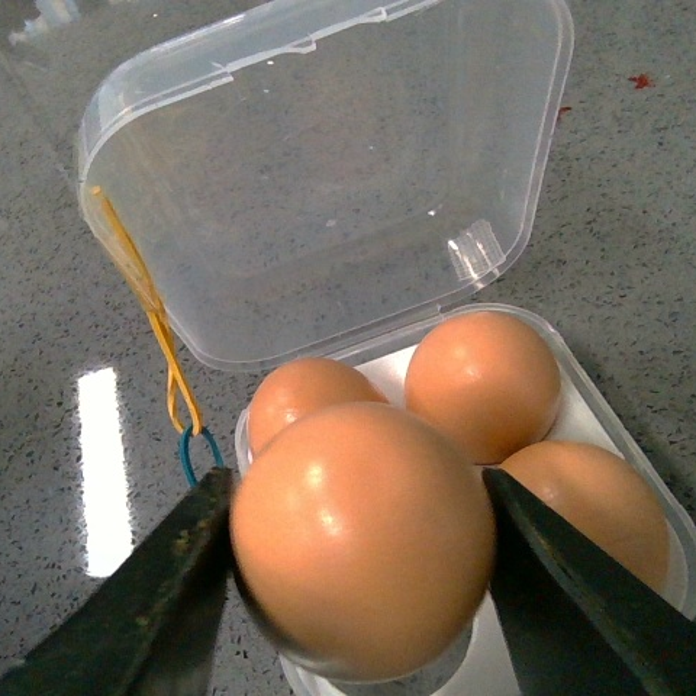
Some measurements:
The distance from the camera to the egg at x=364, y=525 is 76 millimeters.
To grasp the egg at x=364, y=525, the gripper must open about 37 millimeters.
